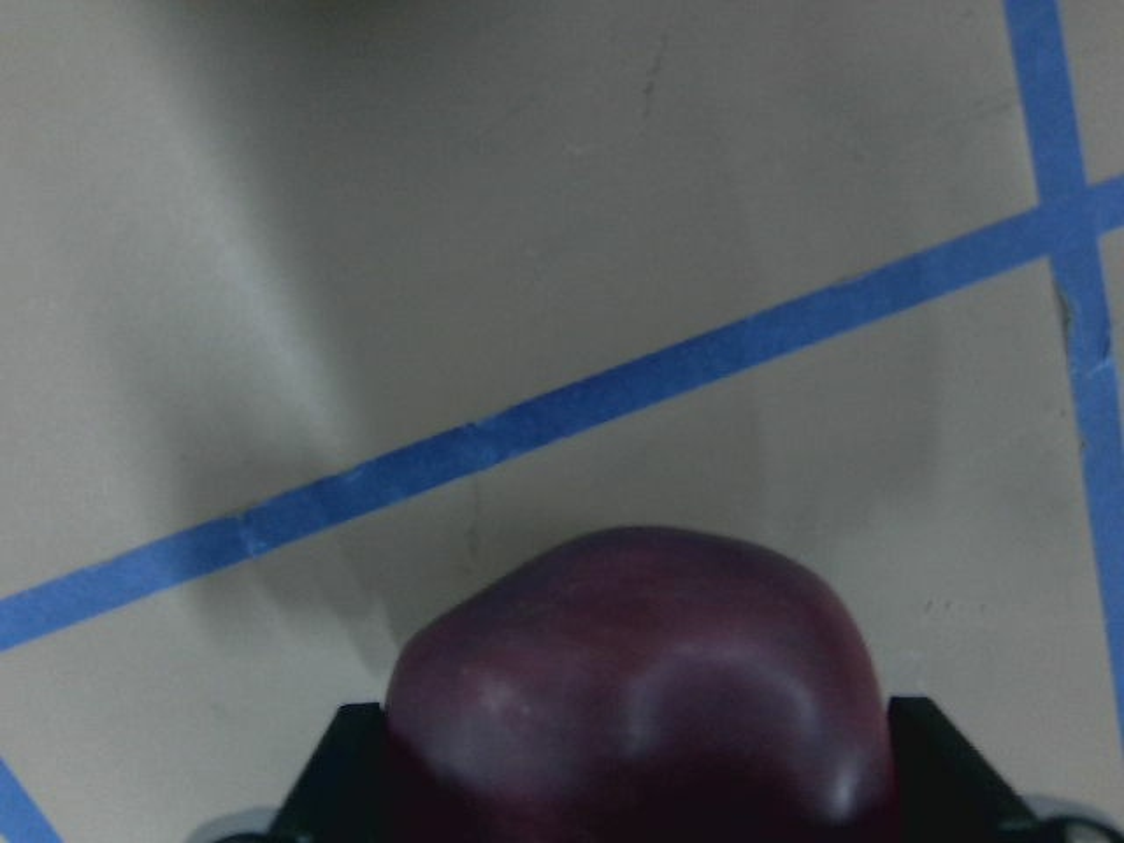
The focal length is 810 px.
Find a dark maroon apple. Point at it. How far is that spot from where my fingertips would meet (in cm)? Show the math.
Where the fingertips would meet: at (629, 716), depth ≈ 16.0 cm
Dark maroon apple: at (650, 685), depth ≈ 13.2 cm
Ahead = object depth - fingertip depth = 13.2 - 16.0 = -2.8 cm
Right of the fingertips ≈ 0.1 cm
Down from the fingertips ≈ -1.5 cm
Straight-line distance = √(ahead² + right² + down²) = √((-2.8)² + 0.1² + (-1.5)²) = 3.2 cm
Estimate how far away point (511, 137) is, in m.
0.14
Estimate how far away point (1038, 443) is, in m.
0.17
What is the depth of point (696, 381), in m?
0.16
